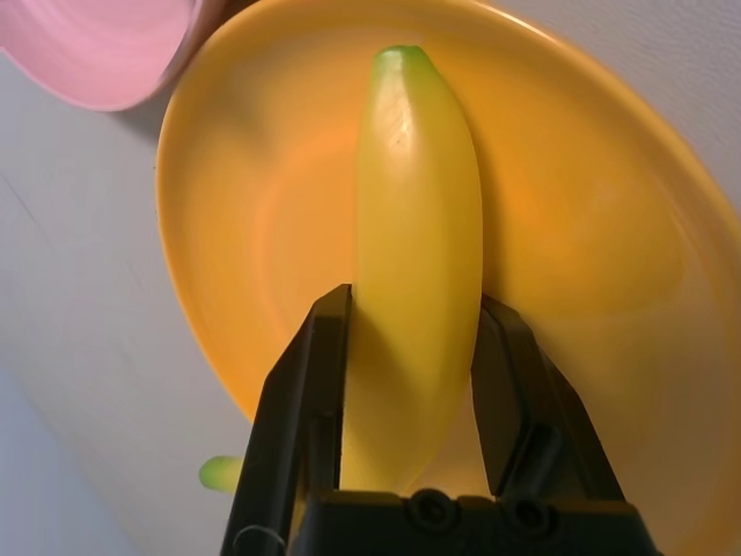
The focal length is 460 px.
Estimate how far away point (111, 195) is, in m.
0.233
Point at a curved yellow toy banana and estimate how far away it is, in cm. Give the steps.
Location: (418, 263)
Endpoints: (356, 266), (481, 273)
Size in pixels = √((481 - 356)² + (273 - 266)²) = 125 px
Actual size ≈ 2.9 cm
Depth = focal length × actual size / size in pixels = 460 × 2.9 / 125 = 10.7 cm
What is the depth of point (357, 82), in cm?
12.3
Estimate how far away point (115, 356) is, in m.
0.315
